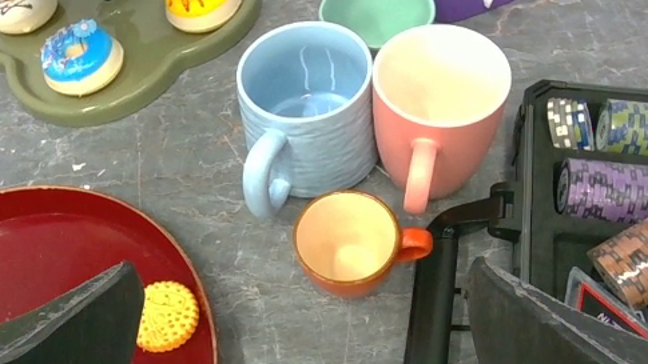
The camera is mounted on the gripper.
Scanning the image from left to right, would you reach the pink mug located at (x=442, y=72) before or after the gripper?

after

From the viewpoint of someone looking back toward the camera, is the pink mug located at (x=442, y=72) left of the blue mug located at (x=305, y=68)?

yes

